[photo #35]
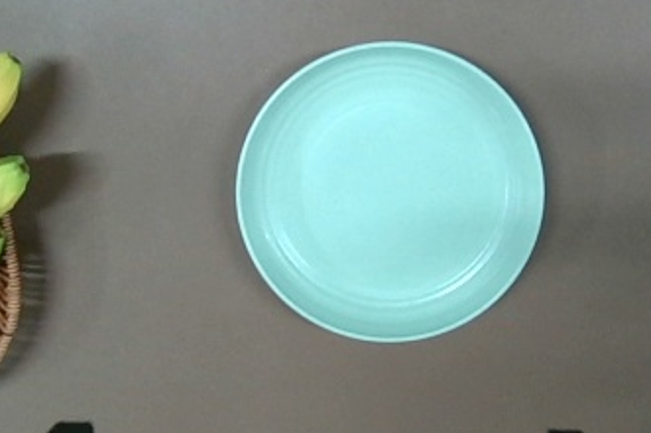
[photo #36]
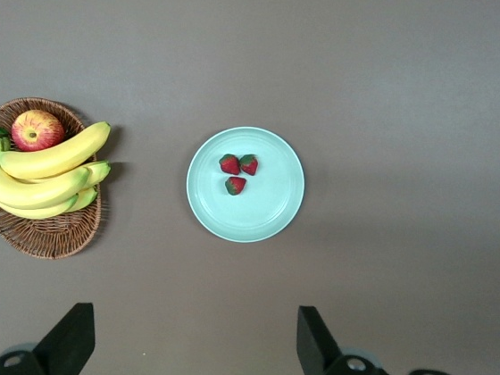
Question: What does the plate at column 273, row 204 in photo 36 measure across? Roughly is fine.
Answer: 200 millimetres

